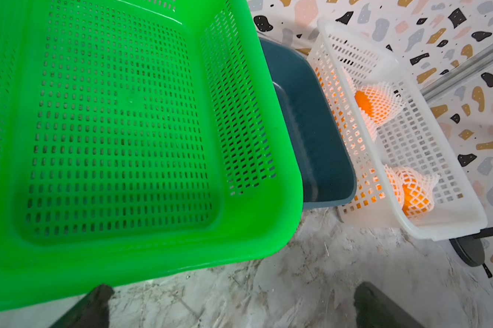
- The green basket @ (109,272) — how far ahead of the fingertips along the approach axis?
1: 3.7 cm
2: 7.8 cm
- 1
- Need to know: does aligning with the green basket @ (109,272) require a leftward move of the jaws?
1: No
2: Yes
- 2
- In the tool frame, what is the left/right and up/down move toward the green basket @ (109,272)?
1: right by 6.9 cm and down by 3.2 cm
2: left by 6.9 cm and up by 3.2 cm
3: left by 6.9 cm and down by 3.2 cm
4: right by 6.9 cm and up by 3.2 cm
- 3
